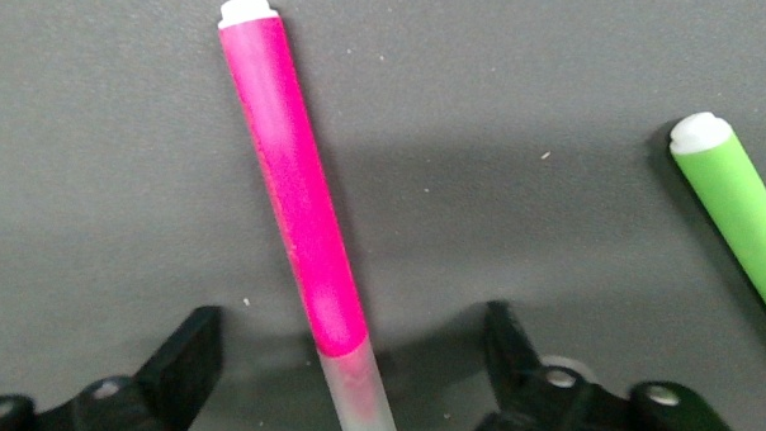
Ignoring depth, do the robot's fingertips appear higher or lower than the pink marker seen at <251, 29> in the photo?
lower
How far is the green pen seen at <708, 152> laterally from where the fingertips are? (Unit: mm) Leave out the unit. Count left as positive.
-95
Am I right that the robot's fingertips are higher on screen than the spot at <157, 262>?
no
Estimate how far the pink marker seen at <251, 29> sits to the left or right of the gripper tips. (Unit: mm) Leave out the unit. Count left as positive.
22
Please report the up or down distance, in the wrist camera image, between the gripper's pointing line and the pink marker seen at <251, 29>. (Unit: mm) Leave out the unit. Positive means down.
-96
